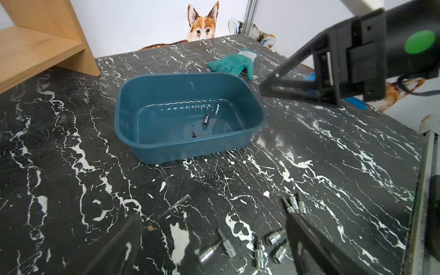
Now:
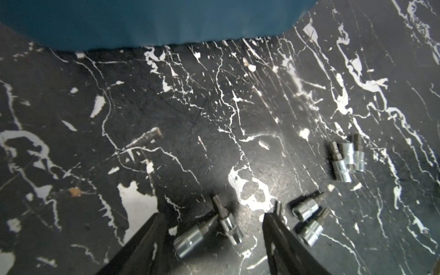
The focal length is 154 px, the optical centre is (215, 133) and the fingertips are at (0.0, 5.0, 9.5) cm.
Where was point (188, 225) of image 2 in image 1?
[205, 247]
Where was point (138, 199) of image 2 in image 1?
[179, 232]
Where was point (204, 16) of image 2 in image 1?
[208, 146]
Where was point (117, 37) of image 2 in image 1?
[175, 157]
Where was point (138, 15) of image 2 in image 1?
[185, 149]
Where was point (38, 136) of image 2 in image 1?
[137, 201]
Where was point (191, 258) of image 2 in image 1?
[208, 269]
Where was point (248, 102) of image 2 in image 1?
[232, 179]
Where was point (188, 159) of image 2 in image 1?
[203, 210]
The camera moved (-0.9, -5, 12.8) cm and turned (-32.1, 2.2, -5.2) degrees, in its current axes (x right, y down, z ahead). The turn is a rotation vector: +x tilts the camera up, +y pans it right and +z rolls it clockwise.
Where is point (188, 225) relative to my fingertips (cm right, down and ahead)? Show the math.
In image 1: (205, 247)
Lens distortion: small
Corrected for the turn = (205, 247) rotated by (32.1, -2.2, 5.2) degrees = (197, 144)
Disparity in y = 144 - 225 = -81 px
Pixels from centre = 144 - 133 = 11 px
Depth = (focal length * move down - pixels from centre * move ahead) / disparity = (154 * (-5) - 11 * 12.8) / (-81) = (-770 - 140.8) / (-81) = -910.8 / (-81) = 11.2 cm
Right of the camera ≈ -2.0 cm
Down from the camera ≈ 6.2 cm
Offset = (right, down, depth) - fingertips = (-2.0, 6.2, 11.2) - (0.0, 5.0, 9.5) = (-2.0, 1.2, 1.7) cm
Between the fingers? no
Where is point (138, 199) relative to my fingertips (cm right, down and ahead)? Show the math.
In image 1: (179, 232)
Lens distortion: small, but non-square pixels can throw off triangulation
Depth by eye ≈ 10.4 cm
Right of the camera ≈ -5.2 cm
Down from the camera ≈ 4.1 cm
Offset = (right, down, depth) - fingertips = (-5.2, 4.1, 10.4) - (0.0, 5.0, 9.5) = (-5.2, -0.9, 0.9) cm
Between the fingers? no
